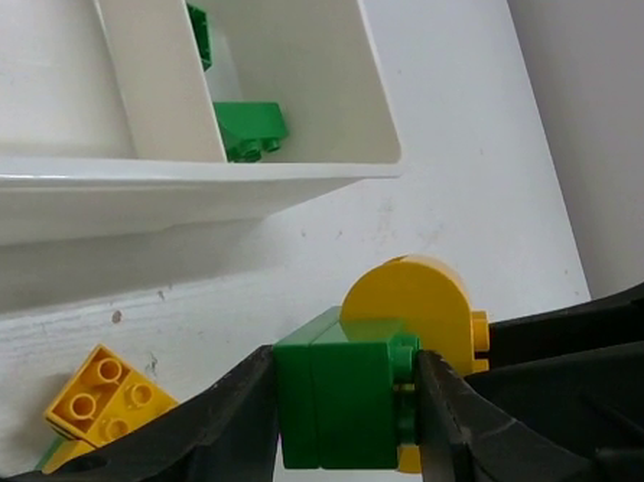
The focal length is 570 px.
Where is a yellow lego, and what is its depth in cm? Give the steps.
Position in the image: (109, 399)
Endpoints: (85, 440), (139, 372)
Size in the image = √((139 − 85)² + (440 − 372)²) = 87 px
Physical size ≈ 3.1 cm
Depth = focal length × physical size / size in the image = 570 × 3.1 / 87 = 20.3 cm
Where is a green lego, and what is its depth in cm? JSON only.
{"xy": [253, 129], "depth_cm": 28.4}
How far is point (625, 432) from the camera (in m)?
0.156
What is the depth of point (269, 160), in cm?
32.2
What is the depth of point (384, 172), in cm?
26.0
